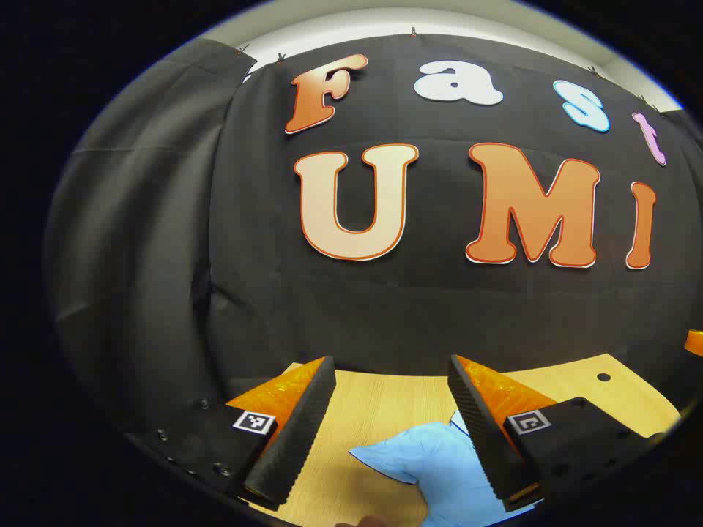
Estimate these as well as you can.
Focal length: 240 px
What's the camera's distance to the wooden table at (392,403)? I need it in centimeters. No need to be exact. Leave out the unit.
42
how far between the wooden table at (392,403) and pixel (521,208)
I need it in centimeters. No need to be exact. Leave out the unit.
54
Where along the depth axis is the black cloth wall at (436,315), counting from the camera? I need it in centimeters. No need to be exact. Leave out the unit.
48
